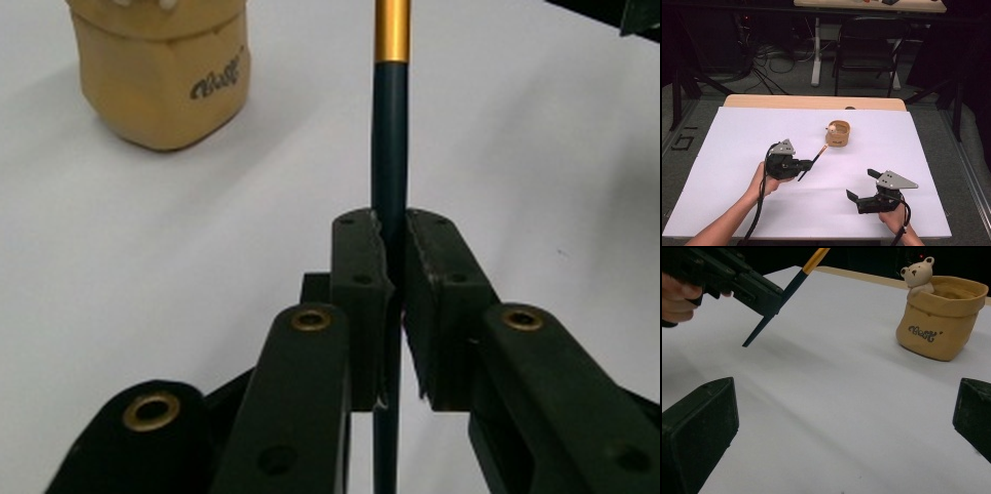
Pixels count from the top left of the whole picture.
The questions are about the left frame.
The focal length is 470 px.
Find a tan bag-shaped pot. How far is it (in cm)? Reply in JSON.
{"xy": [165, 73], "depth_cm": 20.3}
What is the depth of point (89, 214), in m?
0.209
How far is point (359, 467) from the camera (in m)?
0.164
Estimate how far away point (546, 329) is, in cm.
7.3
